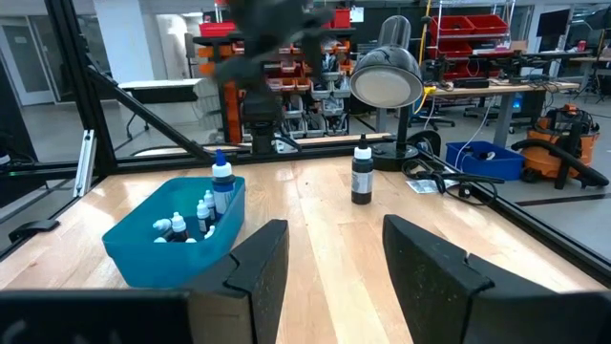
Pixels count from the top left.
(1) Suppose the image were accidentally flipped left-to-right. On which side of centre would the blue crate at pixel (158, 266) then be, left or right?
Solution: right
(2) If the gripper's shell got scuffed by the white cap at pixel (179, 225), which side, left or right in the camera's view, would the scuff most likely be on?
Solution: left
